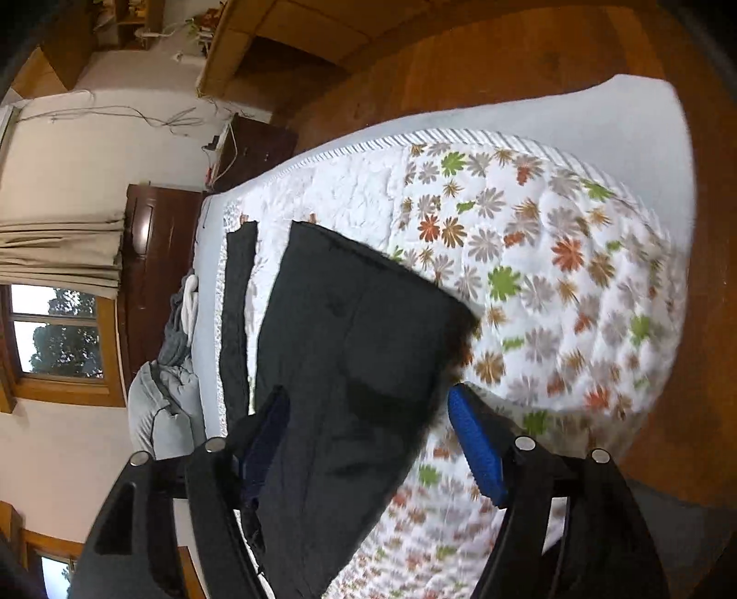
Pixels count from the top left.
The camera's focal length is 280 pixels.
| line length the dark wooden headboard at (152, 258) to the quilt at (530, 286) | 211.8 centimeters |
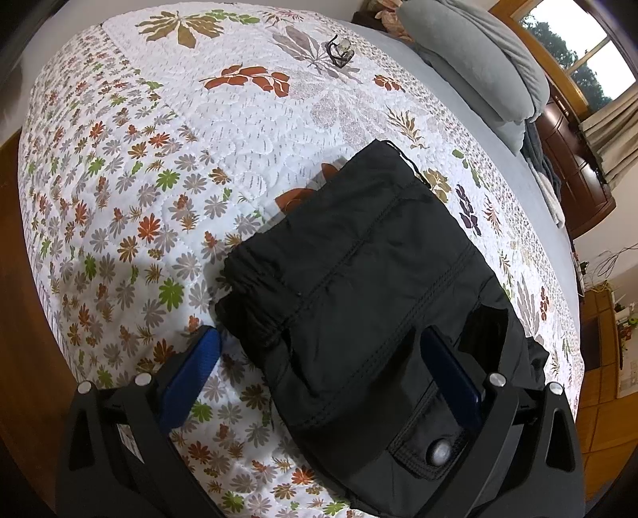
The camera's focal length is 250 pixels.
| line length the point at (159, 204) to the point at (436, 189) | 28.5 centimeters |
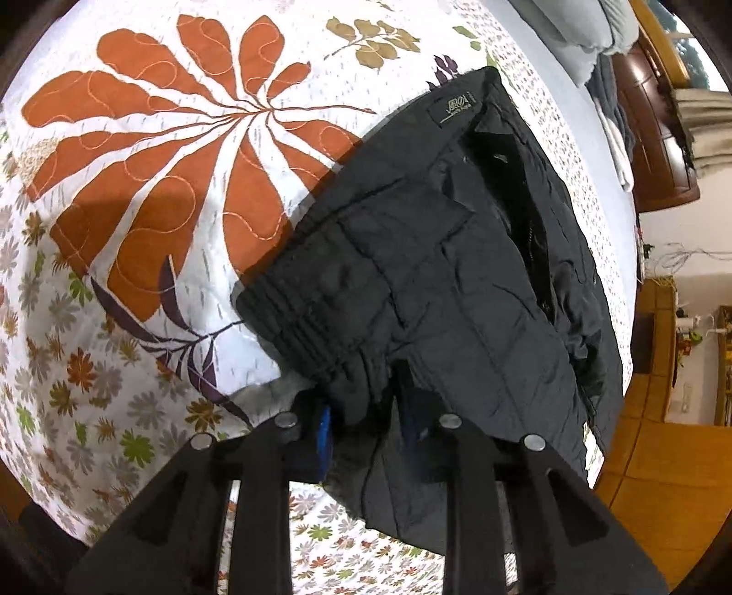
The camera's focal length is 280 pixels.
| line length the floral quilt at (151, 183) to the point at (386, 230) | 9.7 centimeters |
